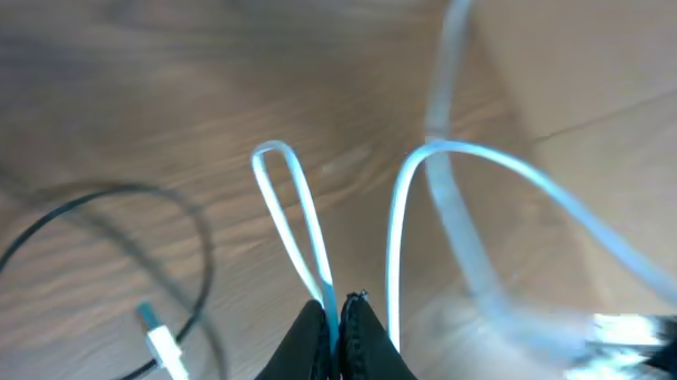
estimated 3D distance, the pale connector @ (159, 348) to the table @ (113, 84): 23 cm
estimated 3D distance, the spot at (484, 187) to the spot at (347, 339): 59 cm
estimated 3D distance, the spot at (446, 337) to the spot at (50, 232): 44 cm
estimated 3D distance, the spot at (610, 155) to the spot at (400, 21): 46 cm
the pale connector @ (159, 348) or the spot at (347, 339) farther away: The pale connector @ (159, 348)
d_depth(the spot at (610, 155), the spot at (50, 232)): 40 cm
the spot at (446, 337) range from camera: 47 cm
